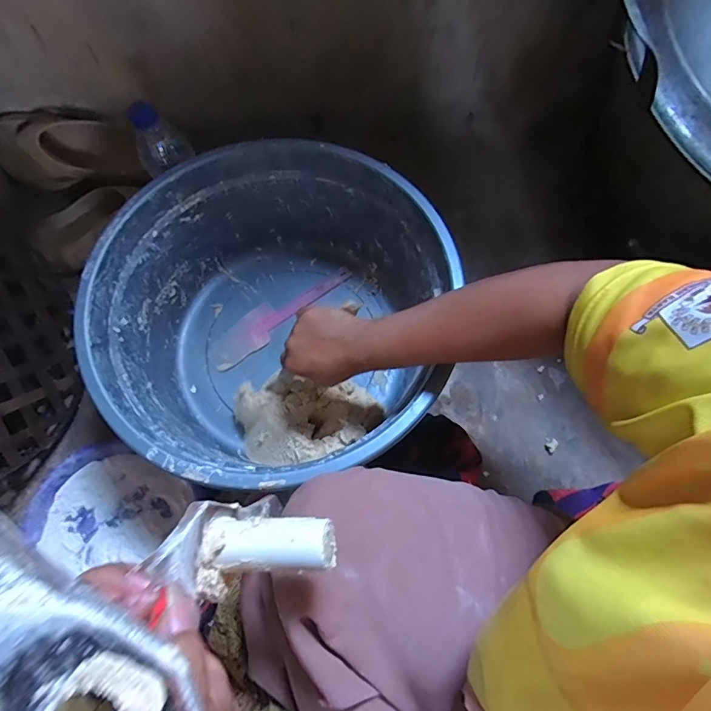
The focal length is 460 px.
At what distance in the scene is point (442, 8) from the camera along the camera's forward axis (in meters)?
0.593

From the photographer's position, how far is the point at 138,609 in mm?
193

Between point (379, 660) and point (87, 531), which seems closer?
point (379, 660)

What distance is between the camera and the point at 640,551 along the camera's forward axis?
0.721 ft

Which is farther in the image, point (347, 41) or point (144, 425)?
point (347, 41)

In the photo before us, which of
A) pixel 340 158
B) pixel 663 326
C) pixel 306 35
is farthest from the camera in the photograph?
pixel 306 35

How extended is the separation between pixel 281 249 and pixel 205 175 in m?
0.174

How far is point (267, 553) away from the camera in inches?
11.64

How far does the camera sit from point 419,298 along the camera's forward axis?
0.595 m

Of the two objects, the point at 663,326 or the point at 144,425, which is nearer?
the point at 663,326

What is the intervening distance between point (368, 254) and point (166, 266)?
0.927ft

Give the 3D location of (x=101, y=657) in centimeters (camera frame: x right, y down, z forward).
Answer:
(-9.1, 10.7, 16.2)

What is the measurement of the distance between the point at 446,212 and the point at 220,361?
0.484m

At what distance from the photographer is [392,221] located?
0.587m

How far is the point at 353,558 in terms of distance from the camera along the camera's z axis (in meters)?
0.376

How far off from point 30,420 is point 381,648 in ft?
1.695

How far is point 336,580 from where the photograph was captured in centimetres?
36.8

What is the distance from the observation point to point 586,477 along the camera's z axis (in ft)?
1.925

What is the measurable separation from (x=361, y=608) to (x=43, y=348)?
21.12 inches

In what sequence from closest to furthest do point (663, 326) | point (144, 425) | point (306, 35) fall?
1. point (663, 326)
2. point (144, 425)
3. point (306, 35)

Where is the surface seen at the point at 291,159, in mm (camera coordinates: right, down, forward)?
(-80, -244, 567)

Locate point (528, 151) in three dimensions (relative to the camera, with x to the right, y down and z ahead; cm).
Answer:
(27.6, -32.5, 72.7)

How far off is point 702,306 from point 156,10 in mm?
680
